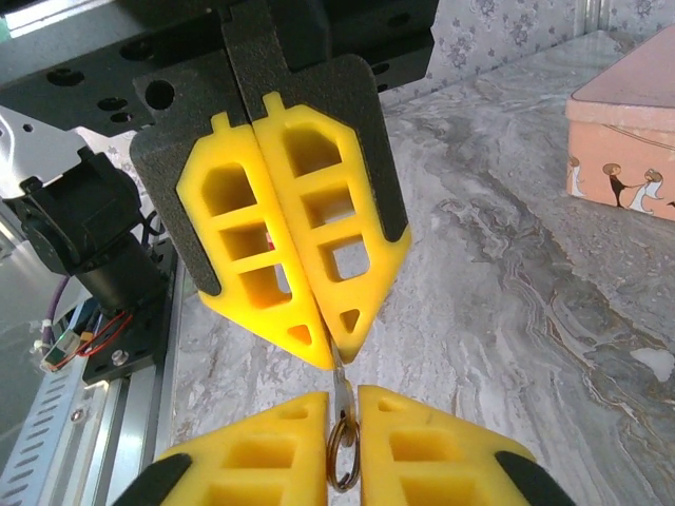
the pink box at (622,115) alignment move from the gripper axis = 19.9 centimeters to the right, 3.8 centimeters up
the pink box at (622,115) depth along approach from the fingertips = 23.0 centimeters
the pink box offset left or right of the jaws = 19.9 centimeters to the right
